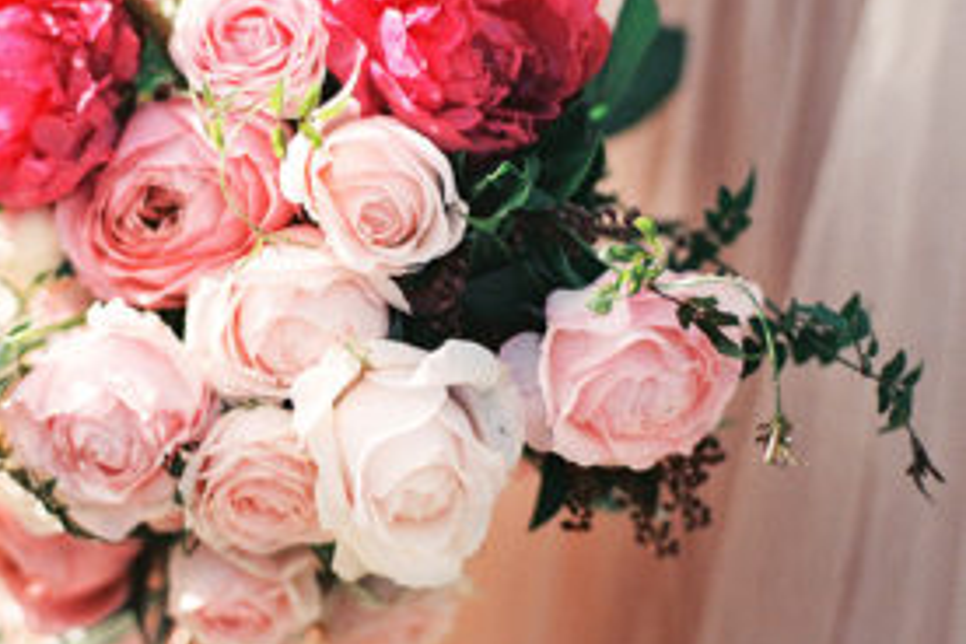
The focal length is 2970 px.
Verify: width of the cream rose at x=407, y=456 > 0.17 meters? nope
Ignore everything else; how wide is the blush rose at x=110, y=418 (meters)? 0.072 meters
